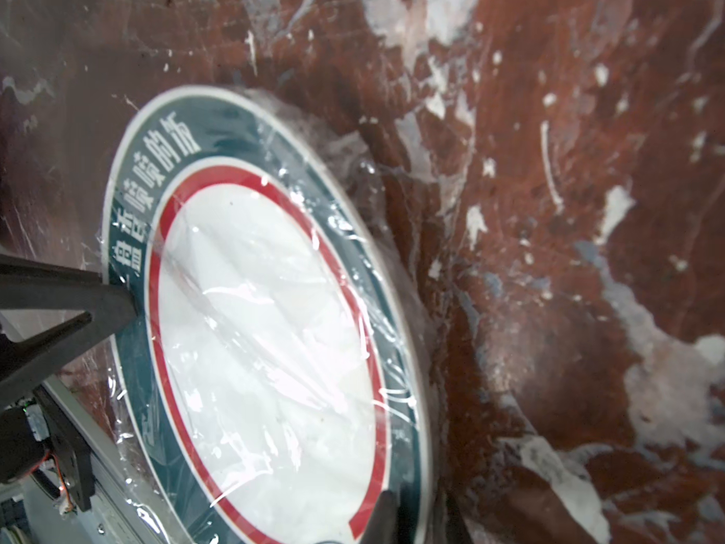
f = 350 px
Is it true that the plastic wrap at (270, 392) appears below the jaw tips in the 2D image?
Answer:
No
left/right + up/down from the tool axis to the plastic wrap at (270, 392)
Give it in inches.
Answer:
Left by 2.1 inches / up by 0.2 inches
